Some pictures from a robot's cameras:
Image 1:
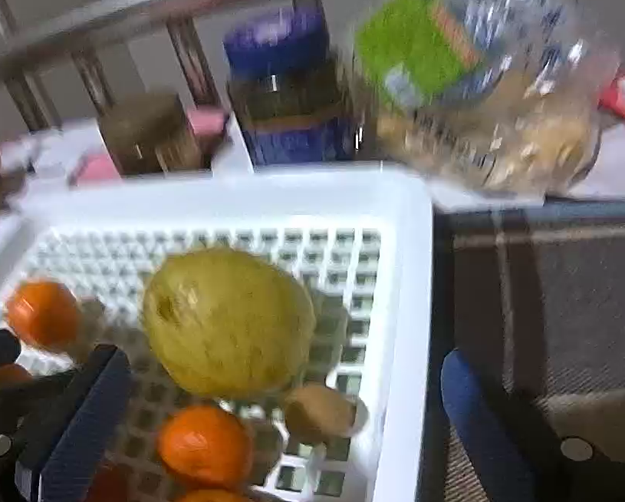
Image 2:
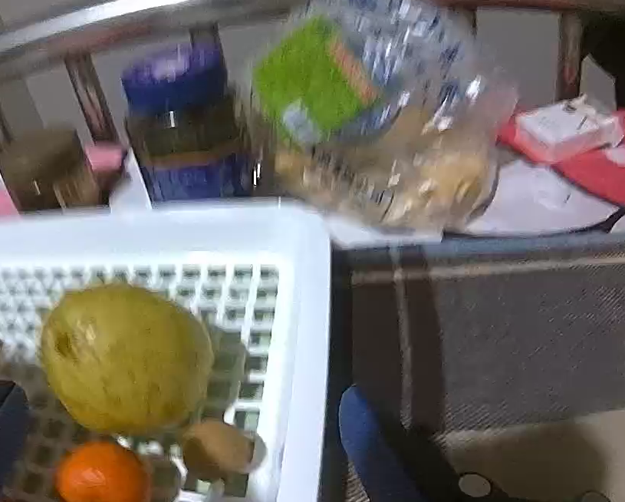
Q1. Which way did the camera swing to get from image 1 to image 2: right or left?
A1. right

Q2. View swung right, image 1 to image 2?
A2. yes

